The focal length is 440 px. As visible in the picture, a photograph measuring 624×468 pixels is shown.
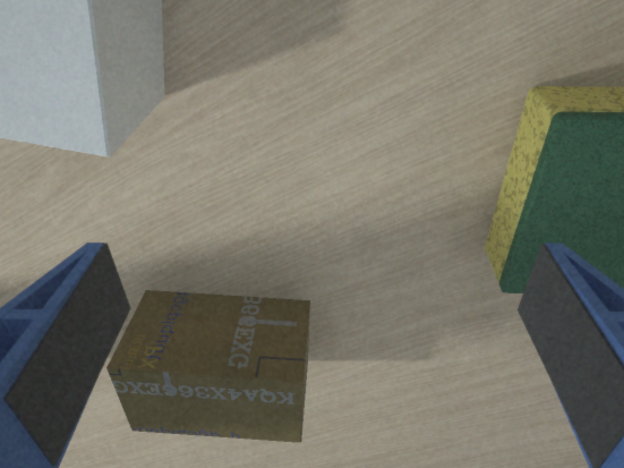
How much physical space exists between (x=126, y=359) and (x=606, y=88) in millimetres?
247

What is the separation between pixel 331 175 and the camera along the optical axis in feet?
0.68

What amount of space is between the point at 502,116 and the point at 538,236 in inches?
2.07

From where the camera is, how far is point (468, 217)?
21.7 centimetres

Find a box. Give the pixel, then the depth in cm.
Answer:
[36, 27], 12.0 cm

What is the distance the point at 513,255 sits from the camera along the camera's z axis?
0.622 ft

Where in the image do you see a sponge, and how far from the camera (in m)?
(596,177), 0.163 m

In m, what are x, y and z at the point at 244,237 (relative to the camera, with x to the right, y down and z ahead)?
(-0.036, 0.002, 0.234)

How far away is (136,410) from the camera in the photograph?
0.24 metres

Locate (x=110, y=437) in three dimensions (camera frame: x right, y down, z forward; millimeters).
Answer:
(-168, 170, 376)

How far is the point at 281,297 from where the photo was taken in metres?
0.26

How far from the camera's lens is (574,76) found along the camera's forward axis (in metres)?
0.17

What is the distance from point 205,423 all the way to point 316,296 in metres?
0.09

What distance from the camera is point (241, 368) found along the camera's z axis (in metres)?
0.22

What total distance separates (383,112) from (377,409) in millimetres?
229

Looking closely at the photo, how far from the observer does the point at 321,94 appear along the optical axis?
0.604 feet
